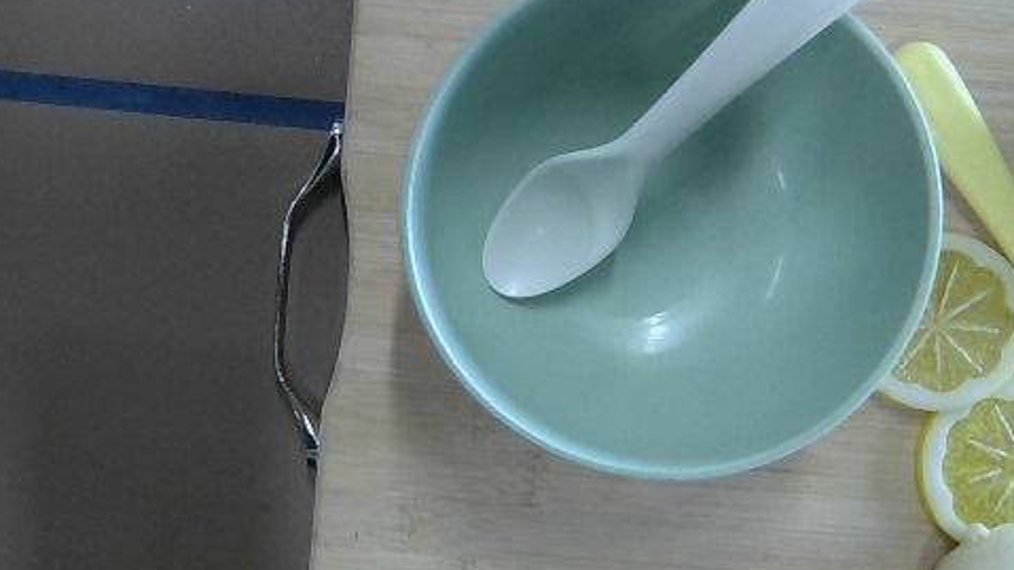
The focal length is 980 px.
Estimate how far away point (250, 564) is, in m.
0.345
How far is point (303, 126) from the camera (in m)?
0.338
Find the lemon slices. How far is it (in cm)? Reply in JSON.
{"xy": [966, 325], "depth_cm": 32.1}
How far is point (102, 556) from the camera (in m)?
0.347
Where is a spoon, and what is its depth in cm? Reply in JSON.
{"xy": [714, 77], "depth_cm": 25.4}
